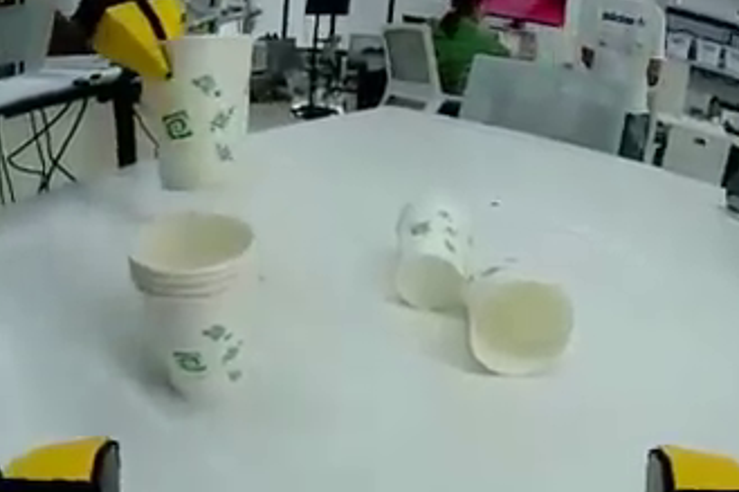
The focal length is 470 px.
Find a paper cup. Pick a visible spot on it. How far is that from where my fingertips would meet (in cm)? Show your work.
Where the fingertips would meet: at (419, 418), depth: about 12.8 cm
Paper cup: at (434, 239), depth: about 37.3 cm
Forward = object depth - fingertip depth = 37.3 - 12.8 = 24.5 cm
Right of the fingertips: about 3.2 cm
Down from the fingertips: about -4.4 cm
Distance = sqrt(forward^2 + right^2 + down^2) = sqrt(24.5^2 + 3.2^2 + (-4.4)^2) = 25.1 cm
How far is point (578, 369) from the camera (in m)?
0.319
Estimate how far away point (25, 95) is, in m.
0.457
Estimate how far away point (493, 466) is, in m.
0.237
